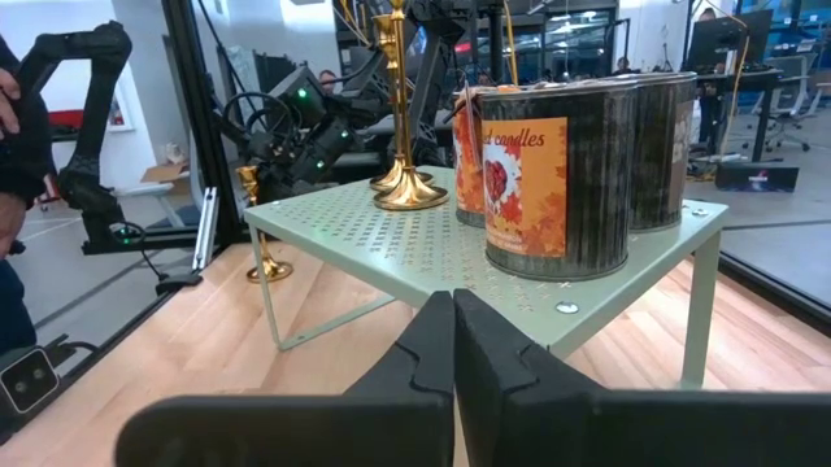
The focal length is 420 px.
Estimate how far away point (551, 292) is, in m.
0.184
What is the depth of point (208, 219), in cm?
70.6
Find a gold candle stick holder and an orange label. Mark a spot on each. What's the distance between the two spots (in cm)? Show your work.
Gold candle stick holder: pixel (278, 270), depth ≈ 62.9 cm
Orange label: pixel (523, 143), depth ≈ 17.1 cm
Difference across the image ≈ 26.3 cm
Depth difference = 62.9 - 17.1 = 45.8 cm
Straight-line distance = √(difference across the image² + depth difference²) = √(26.3² + 45.8²) = 52.8 cm
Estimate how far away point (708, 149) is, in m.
3.306
